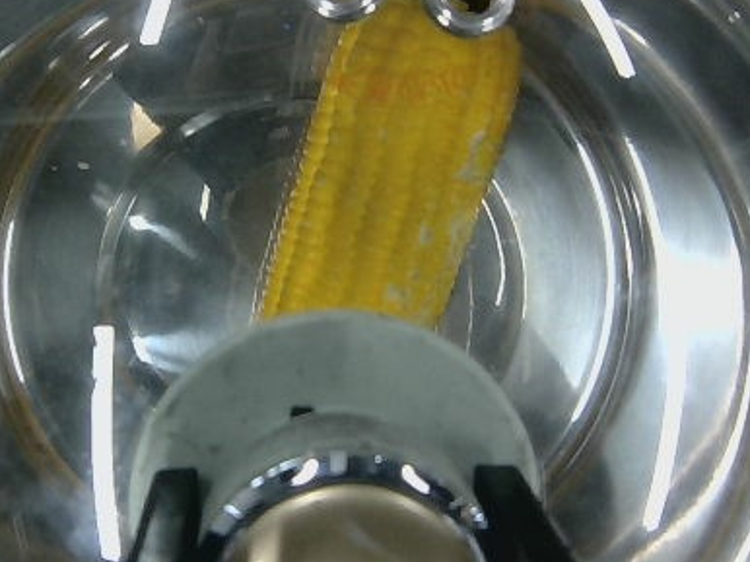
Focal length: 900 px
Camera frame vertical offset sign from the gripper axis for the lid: up
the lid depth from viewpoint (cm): 24.3
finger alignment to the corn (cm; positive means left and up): [-2.5, 7.2]
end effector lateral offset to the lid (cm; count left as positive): 7.9
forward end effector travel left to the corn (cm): 7.2
